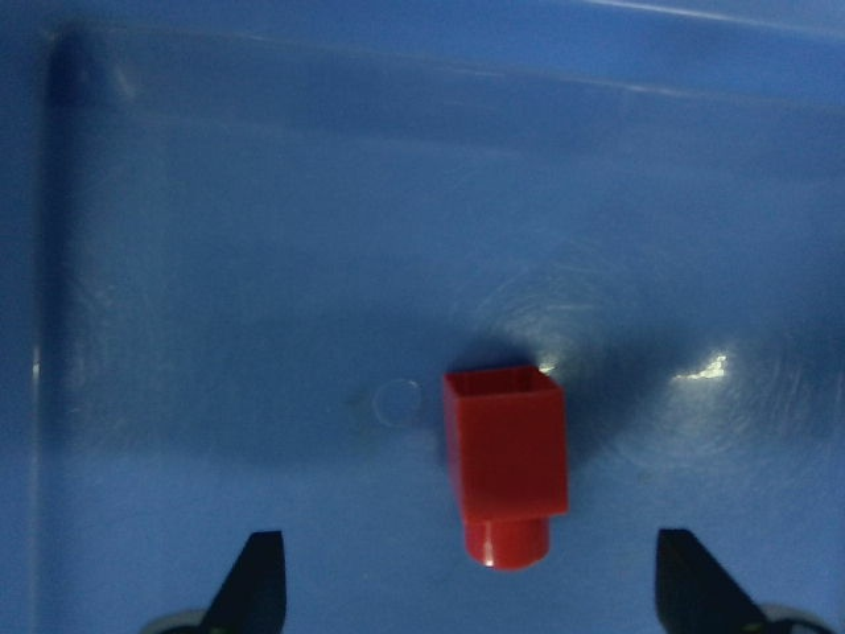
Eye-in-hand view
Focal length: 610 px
Q1. How far from the tips of my gripper is the red block? Measure in meters.
A1. About 0.033 m

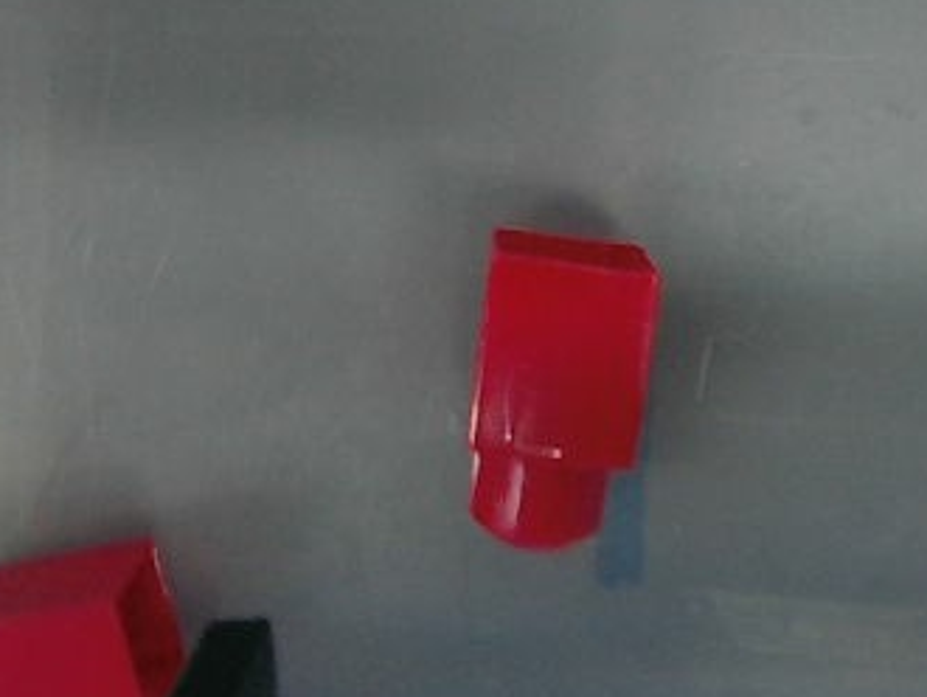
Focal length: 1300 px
Q2. How far from the tips of my gripper is the red block seen at <568, 304>? Measure in meters.
A2. About 0.081 m

